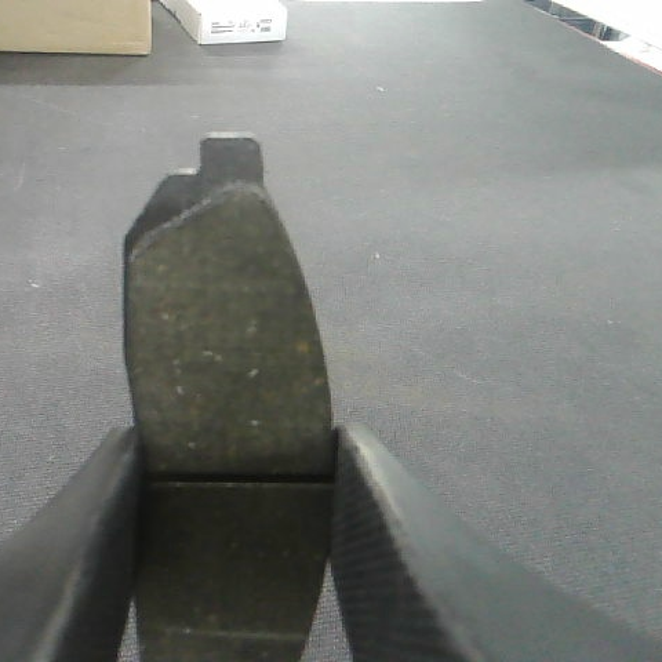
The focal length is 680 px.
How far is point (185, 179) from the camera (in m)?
0.111
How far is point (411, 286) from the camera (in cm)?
53.8
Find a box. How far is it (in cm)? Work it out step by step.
Location: (211, 21)
Edge pixels: (181, 22), (286, 22)
Size in pixels = 286 − 181 = 105 px
True size ≈ 15.9 cm
Distance from the camera = focal length × true size / size in pixels = 680 × 15.9 / 105 = 103.0 cm
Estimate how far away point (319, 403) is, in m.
0.113
